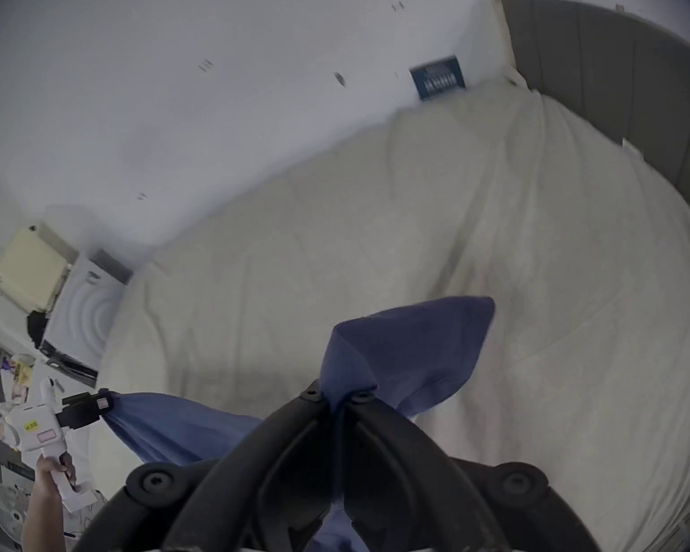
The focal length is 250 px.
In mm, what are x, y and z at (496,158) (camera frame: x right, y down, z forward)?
(298, -227, 404)

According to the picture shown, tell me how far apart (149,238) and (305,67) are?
1130mm

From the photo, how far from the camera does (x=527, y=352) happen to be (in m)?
0.246

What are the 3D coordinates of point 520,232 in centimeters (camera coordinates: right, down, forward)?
(25.9, -6.2, 31.5)

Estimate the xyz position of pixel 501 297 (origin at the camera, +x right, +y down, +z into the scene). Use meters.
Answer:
(0.204, 0.028, 0.291)

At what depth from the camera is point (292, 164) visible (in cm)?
87.4

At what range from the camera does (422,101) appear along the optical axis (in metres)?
0.702

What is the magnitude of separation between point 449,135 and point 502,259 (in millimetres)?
374

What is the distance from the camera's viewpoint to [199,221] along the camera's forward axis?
1026 millimetres

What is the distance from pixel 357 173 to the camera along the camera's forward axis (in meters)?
0.594

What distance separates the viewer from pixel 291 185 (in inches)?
28.17

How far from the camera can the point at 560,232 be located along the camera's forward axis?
282mm

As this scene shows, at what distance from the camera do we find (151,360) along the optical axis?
573 mm

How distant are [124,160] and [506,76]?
1492mm

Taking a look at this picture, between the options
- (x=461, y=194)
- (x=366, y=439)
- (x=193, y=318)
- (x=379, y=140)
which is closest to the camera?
(x=366, y=439)

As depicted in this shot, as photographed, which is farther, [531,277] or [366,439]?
[531,277]

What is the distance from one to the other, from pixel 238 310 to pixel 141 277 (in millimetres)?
885

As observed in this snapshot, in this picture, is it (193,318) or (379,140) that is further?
(379,140)

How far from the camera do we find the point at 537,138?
0.375 m

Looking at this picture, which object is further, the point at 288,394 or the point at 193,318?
the point at 193,318

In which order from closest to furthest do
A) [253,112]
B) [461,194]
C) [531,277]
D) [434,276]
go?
[531,277], [434,276], [461,194], [253,112]

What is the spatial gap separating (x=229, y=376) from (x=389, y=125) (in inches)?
30.64

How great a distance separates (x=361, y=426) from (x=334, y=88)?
886mm
